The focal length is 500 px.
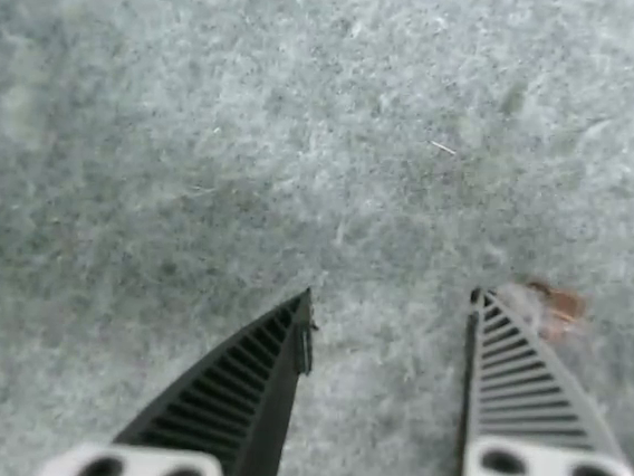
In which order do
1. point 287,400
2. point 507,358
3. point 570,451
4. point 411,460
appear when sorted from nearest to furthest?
point 570,451 < point 507,358 < point 287,400 < point 411,460

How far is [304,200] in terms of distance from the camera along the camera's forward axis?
14.7cm

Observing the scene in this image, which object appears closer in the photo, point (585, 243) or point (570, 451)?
point (570, 451)

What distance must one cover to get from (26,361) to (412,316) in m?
0.110

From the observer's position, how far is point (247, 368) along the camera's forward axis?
0.105 meters

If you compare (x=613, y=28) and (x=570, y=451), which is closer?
(x=570, y=451)

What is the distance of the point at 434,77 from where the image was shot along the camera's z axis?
5.88 inches

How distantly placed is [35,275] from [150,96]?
61mm

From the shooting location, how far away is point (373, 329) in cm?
14.4

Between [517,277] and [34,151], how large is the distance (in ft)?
0.476

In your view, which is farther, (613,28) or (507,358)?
(613,28)

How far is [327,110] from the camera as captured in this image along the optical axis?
149 millimetres

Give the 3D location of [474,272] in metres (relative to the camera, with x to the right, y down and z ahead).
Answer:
(0.046, 0.010, 0.145)

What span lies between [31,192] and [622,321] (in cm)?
17.4

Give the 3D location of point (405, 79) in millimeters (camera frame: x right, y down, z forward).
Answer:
(27, -47, 149)

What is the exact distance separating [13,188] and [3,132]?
17 mm

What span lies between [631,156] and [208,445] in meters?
0.140

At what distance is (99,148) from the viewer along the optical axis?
0.148 m

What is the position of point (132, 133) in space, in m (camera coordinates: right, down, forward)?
(-0.054, -0.031, 0.149)

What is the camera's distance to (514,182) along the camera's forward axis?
147mm

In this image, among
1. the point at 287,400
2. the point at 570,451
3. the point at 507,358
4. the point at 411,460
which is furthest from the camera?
the point at 411,460

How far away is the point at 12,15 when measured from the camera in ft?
0.499

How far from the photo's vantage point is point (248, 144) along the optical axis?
0.148 m
